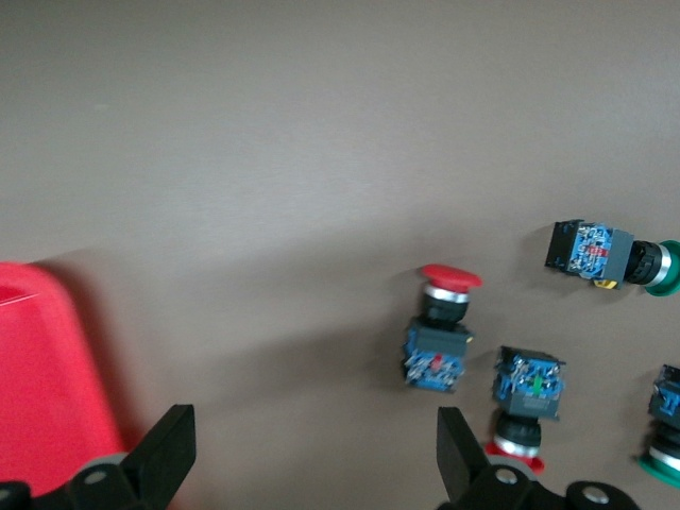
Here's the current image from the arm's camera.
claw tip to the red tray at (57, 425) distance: 22.1 cm.
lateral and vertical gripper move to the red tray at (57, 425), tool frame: 18.4 cm left and 6.0 cm down.
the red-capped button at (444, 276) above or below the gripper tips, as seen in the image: Above.
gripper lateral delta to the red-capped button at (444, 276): 7.3 cm right.
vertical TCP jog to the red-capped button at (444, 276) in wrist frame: 4.3 cm up.
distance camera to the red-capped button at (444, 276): 25.6 cm.
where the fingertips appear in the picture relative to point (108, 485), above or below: Above.
